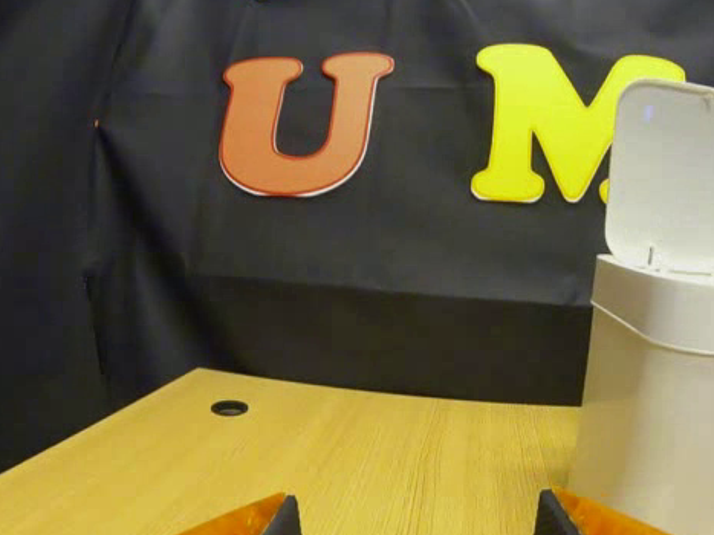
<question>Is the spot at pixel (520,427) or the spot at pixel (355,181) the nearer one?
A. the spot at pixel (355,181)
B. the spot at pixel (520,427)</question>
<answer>B.</answer>
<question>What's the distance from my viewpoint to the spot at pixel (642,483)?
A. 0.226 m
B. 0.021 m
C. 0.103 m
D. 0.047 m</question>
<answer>A.</answer>
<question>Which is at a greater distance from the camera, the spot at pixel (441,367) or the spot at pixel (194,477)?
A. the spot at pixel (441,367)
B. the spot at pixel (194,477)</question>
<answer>A.</answer>
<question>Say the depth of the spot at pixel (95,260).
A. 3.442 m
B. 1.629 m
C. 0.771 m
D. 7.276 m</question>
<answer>C.</answer>
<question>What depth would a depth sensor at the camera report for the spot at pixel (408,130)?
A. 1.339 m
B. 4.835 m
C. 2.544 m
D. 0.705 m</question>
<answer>D.</answer>
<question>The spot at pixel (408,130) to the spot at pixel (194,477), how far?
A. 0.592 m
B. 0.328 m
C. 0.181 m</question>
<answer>A.</answer>
